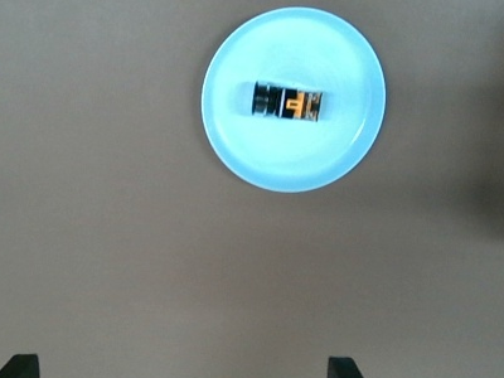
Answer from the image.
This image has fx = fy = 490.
Estimate the blue plate @ [301, 48]'s real width, not how big it looks in the image.
Options: 30.9cm | 11.1cm | 18.5cm
Answer:
18.5cm
How far is the blue plate @ [301, 48] from me, looking through this camera?
Options: 49.0cm | 157.3cm | 27.4cm | 87.8cm
Answer:
49.0cm
